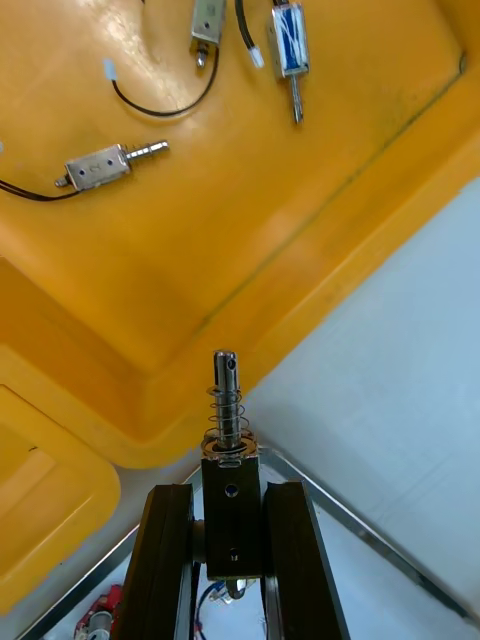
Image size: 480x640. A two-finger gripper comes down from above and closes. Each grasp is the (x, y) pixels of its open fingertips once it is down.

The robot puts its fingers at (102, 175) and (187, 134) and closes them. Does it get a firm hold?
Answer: No

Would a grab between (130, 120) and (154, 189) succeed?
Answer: Yes

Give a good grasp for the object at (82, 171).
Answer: [[106, 126], [134, 196]]

